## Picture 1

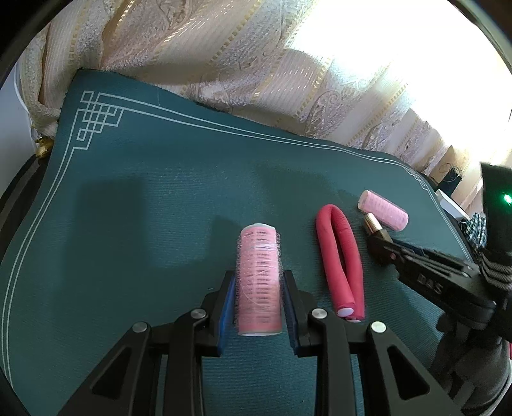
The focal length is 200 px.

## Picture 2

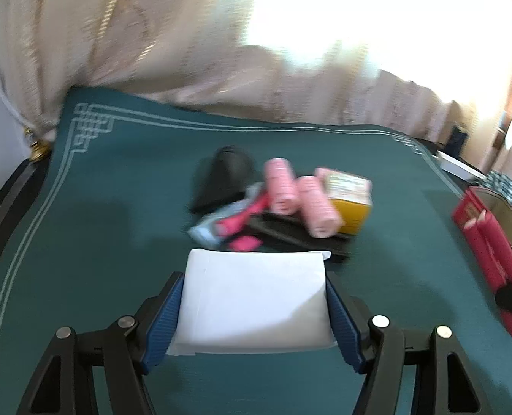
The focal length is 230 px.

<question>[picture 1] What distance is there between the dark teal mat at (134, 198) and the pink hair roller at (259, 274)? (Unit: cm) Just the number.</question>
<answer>14</answer>
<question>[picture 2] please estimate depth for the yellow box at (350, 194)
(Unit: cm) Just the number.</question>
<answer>22</answer>
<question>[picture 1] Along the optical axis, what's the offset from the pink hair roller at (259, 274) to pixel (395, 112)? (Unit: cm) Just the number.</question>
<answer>17</answer>
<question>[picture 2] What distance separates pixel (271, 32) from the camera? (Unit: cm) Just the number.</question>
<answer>31</answer>
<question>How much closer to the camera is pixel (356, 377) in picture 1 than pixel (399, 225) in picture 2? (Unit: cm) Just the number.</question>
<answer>17</answer>
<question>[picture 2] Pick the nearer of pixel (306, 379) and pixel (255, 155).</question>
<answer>pixel (306, 379)</answer>
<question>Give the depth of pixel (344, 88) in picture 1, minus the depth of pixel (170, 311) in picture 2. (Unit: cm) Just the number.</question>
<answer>14</answer>
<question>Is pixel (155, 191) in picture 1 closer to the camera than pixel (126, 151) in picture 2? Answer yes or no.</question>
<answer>yes</answer>
